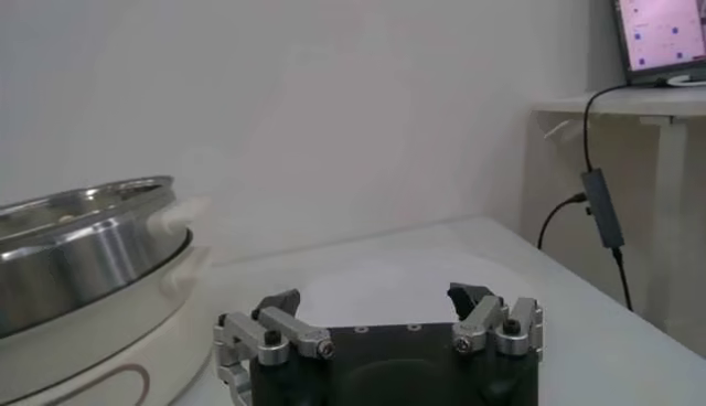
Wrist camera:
Q1. Compute the depth of the point at column 670, row 82 in camera coordinates.
A1. 52.5 centimetres.

Q2. Tell me the distance from the viewpoint to the point at column 243, row 262.
A2. 74.9 centimetres.

Q3. Straight-line distance, the point at column 670, row 82 to the point at column 565, row 167?
A3. 21.7 centimetres.

Q4. Give me the range from the camera to the point at column 253, row 136.
A4. 67.9 centimetres.

Q5. What's the straight distance from the point at column 243, row 262 over to the point at column 253, row 136?
A5. 25.7 centimetres.

Q6. How far do you reckon the point at column 119, row 218 is from the point at column 180, row 230?
A6. 5.8 centimetres.

Q7. Is the point at column 328, row 21 more remote from the camera than the point at column 119, row 218?
A7. Yes.

Q8. For this image, determine the depth of the point at column 180, row 230.
A8. 38.1 centimetres.

